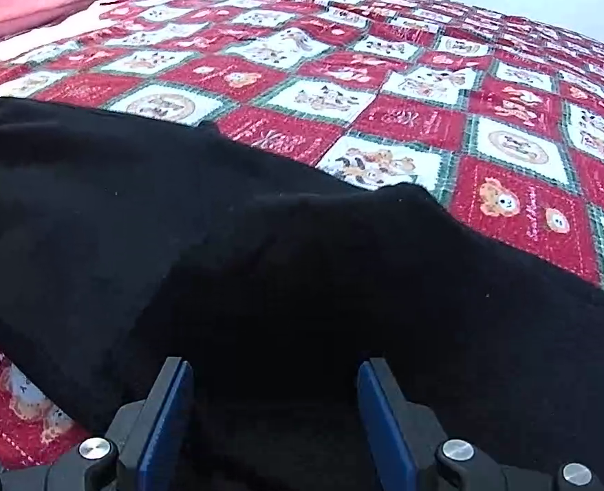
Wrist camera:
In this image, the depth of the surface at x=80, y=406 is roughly 13 cm.
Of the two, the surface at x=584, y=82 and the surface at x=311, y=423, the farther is the surface at x=584, y=82.
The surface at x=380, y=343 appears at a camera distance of 13 cm.
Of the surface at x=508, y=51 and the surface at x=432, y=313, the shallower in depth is the surface at x=432, y=313.
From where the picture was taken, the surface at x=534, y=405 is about 13 cm away.
